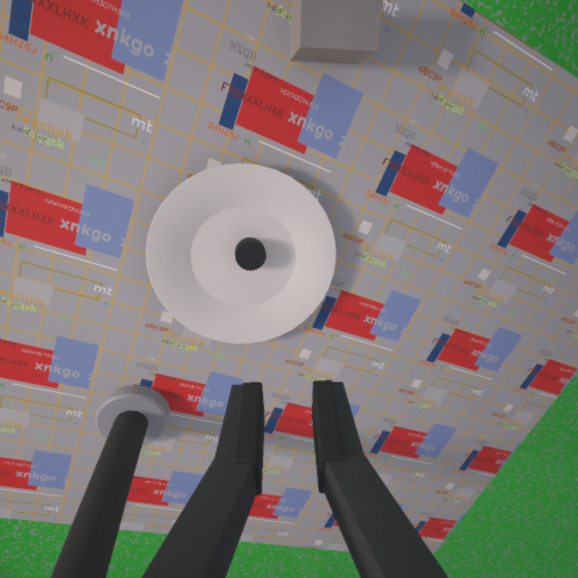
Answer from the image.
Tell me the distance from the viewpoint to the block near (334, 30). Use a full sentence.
In this image, the depth of the block near (334, 30) is roughly 289 mm.
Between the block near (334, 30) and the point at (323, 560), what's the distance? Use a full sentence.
Going straight from the block near (334, 30) to the point at (323, 560) covers 2291 mm.
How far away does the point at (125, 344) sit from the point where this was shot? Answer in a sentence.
The camera's distance to the point at (125, 344) comes out to 435 mm.
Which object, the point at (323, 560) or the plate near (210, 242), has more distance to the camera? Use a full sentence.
Checking the point at (323, 560) against the plate near (210, 242), the farther from the camera turns out to be the point at (323, 560).
